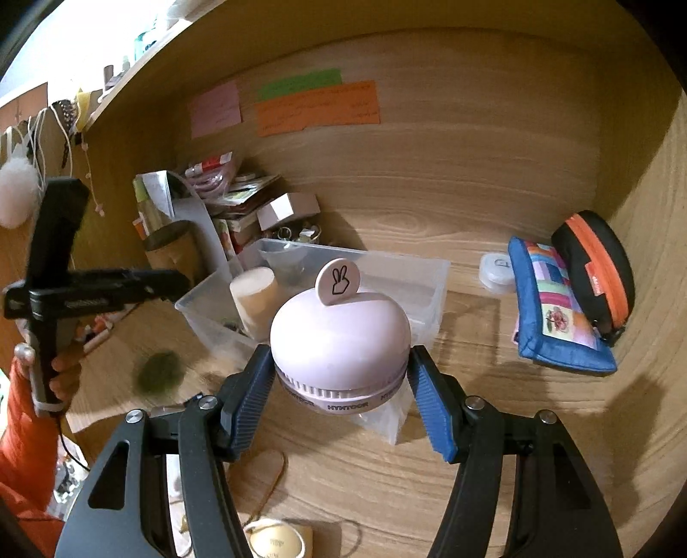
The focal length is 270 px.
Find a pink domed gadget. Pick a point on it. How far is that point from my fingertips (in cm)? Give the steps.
Where the fingertips would meet: at (341, 358), depth ≈ 12.9 cm
Pink domed gadget: at (339, 340), depth ≈ 9.3 cm
Forward = object depth - fingertip depth = 9.3 - 12.9 = -3.6 cm
Right of the fingertips ≈ -0.1 cm
Down from the fingertips ≈ -1.7 cm
Total distance = √(forward² + right² + down²) = √((-3.6)² + (-0.1)² + (-1.7)²) = 4.0 cm
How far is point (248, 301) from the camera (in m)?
0.27
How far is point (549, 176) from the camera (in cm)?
24.1
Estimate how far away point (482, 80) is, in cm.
21.3
